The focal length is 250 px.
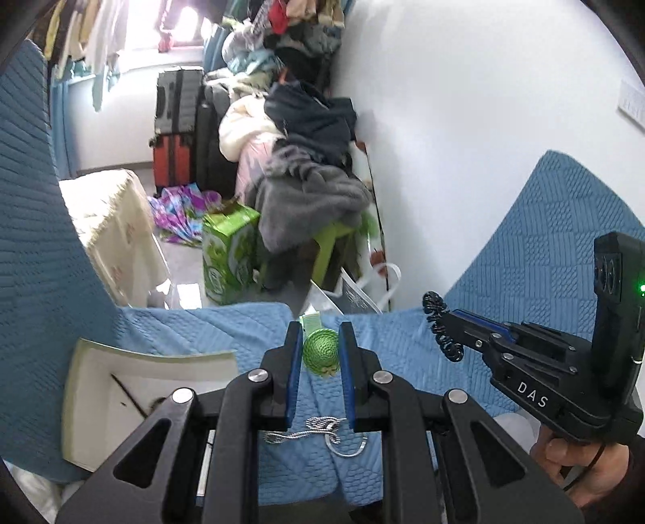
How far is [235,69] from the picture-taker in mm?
1021

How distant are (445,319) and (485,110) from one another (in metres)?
0.635

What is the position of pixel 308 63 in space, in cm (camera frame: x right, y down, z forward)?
(-5.7, -111.6, 101.9)

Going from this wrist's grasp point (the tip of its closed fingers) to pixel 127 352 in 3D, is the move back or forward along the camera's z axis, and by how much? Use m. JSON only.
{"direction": "forward", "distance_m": 0.101}

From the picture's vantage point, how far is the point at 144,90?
1.165 meters

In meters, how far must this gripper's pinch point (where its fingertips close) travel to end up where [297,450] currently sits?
0.278

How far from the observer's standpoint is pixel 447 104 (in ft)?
1.802

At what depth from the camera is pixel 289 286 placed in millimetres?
1075

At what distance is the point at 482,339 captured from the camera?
12.7 centimetres

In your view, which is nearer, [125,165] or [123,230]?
[123,230]

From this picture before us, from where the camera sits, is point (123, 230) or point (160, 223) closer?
point (123, 230)

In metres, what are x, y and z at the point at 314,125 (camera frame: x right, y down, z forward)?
(-0.018, -0.527, 0.818)

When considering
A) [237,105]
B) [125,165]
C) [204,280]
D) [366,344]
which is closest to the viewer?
[366,344]

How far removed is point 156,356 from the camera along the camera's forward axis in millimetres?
242

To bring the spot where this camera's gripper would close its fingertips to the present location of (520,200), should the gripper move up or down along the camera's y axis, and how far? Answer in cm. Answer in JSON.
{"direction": "up", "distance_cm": 17.0}

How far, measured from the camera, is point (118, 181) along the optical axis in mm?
462

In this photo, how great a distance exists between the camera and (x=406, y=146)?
0.747 m

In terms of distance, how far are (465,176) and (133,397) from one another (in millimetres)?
868

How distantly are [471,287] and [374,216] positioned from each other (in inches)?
19.33

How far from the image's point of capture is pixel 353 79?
97.3 centimetres

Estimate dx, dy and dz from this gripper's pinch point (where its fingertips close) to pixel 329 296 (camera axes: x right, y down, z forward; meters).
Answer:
(0.032, 0.053, 0.594)

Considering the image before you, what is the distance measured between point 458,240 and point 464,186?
15.1cm

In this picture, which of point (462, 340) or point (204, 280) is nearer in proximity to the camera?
point (462, 340)

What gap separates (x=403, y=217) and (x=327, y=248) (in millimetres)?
290

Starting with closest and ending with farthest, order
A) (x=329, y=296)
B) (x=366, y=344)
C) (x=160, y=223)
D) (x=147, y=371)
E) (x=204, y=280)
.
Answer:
(x=147, y=371) < (x=366, y=344) < (x=329, y=296) < (x=204, y=280) < (x=160, y=223)

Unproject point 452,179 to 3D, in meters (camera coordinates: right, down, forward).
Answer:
(0.376, -0.246, 0.596)

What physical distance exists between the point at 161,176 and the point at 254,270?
3.015 feet
